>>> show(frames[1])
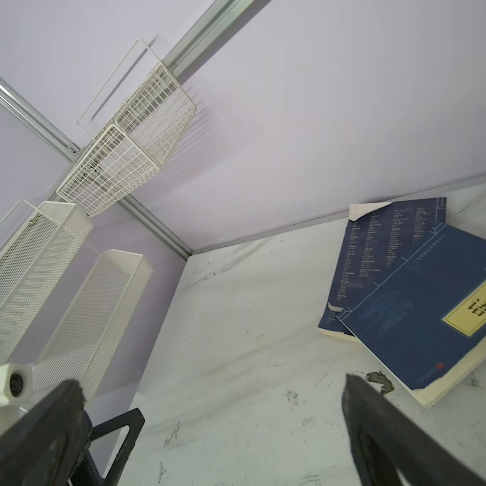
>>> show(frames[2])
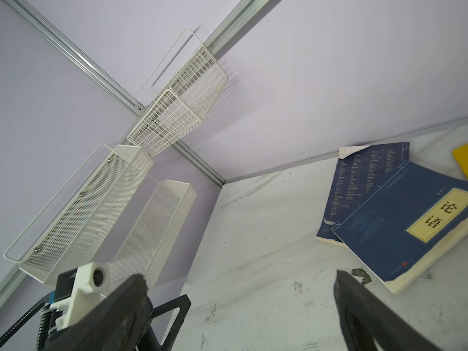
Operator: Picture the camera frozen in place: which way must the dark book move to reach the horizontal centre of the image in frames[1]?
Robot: left
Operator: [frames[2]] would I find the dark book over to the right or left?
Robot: right
